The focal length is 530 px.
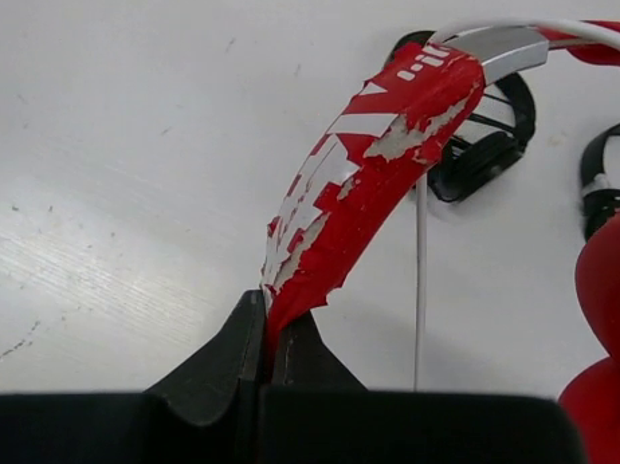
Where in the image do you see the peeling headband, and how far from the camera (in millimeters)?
[365,179], 107 millimeters

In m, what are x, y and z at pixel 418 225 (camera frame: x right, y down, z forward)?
(0.095, -0.005, 0.469)

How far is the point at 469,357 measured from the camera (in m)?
0.456

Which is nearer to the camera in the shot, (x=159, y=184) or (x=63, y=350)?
(x=63, y=350)

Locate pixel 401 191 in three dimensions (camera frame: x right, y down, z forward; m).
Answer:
(0.019, -0.009, 0.112)

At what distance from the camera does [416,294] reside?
460 millimetres

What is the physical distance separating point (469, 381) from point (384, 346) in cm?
8.2

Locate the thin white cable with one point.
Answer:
(419, 271)

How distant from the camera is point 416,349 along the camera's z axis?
444 millimetres

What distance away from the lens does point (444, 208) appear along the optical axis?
0.486 metres

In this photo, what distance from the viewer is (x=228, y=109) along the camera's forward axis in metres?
0.460

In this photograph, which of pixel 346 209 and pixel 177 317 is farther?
pixel 177 317

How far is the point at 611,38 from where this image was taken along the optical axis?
0.405ft

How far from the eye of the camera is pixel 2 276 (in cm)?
38.5

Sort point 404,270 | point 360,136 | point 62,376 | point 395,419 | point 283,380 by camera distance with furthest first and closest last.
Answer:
point 404,270 > point 62,376 > point 360,136 > point 283,380 > point 395,419

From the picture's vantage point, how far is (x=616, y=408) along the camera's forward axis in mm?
180

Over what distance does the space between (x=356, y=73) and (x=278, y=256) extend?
41.6 cm

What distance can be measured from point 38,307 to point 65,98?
17.1 centimetres

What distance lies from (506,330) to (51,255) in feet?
1.270
